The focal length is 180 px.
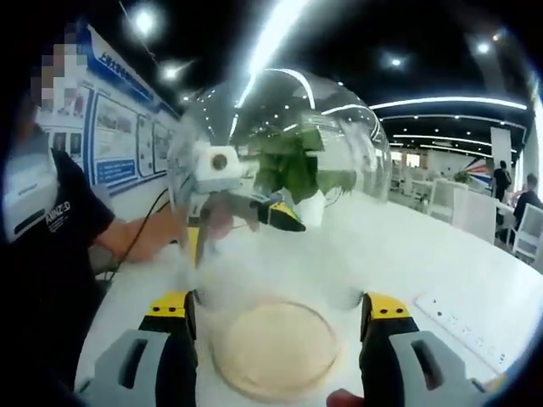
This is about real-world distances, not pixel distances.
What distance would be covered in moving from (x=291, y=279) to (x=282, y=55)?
312.7cm

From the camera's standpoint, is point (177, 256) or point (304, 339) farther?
point (177, 256)

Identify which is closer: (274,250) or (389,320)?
(389,320)

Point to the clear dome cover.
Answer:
[280, 178]

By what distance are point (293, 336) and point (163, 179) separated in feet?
13.22

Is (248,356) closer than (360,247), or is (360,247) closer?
(248,356)

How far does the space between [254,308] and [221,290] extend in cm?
8.9

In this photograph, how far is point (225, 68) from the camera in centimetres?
236.2

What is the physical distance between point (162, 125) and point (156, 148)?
2.047 feet

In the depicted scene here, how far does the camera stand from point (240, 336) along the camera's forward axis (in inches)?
7.08

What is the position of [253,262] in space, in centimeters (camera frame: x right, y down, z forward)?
(-5.7, 11.9, 38.2)

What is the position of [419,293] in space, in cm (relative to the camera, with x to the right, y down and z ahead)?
(26.7, 16.3, 23.4)

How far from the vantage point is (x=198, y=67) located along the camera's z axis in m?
2.20

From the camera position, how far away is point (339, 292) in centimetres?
28.0

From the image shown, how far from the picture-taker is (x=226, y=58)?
206.9 cm

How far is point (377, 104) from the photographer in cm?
312.9

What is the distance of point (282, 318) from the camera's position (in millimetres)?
213

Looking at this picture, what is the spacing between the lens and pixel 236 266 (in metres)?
0.36
